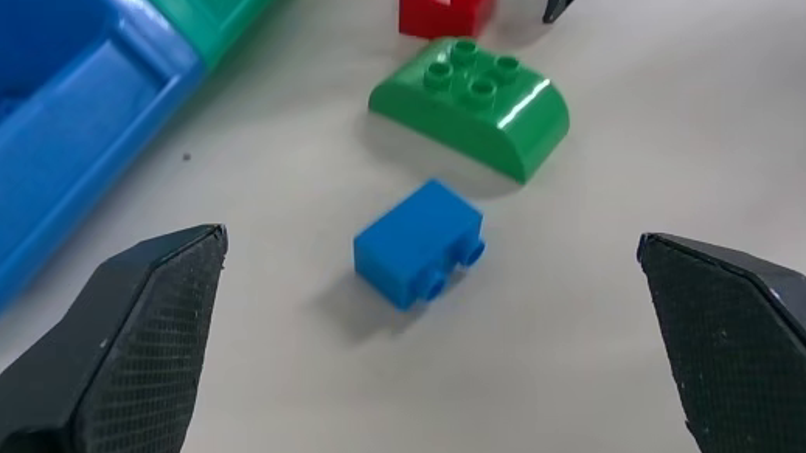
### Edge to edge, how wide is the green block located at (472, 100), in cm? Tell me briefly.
Maybe 3.4 cm.

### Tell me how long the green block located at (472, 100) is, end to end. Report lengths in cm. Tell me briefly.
Around 5.8 cm long.

